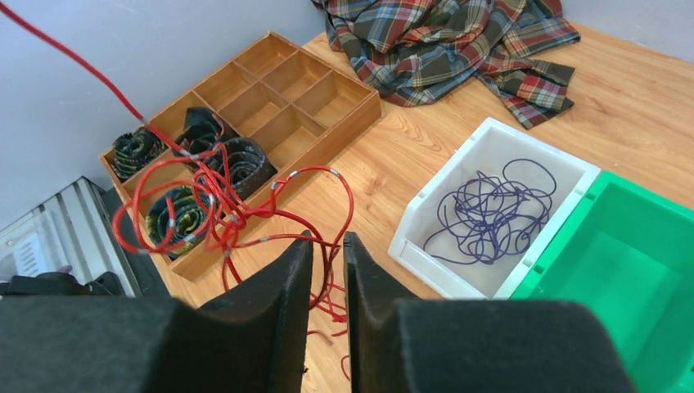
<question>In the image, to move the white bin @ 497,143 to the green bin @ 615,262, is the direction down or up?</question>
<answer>down</answer>
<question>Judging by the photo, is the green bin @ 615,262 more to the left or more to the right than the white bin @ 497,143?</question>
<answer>right</answer>
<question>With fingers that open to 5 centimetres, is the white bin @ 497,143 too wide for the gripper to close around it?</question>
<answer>yes</answer>
